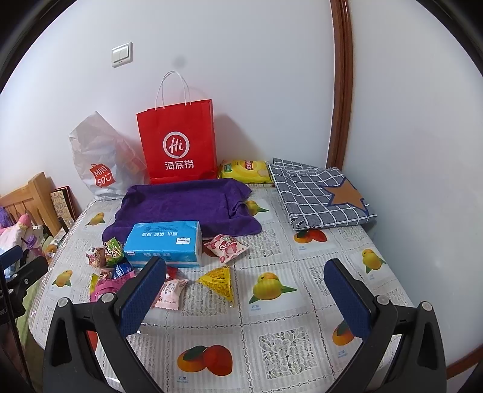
Tell me if the pink strawberry packet at pixel (226, 246) would slide into a 0.028 m opening without touching the sides. True or false?
False.

Calculate the distance from the folded checked cloth at pixel (316, 193) to the yellow chip bag at pixel (244, 170). Report lengths in m. Roughly is fine.
0.24

If I'm looking through this camera, how far away is the pink strawberry packet at pixel (226, 246), in m? Roughly is fine.
0.36

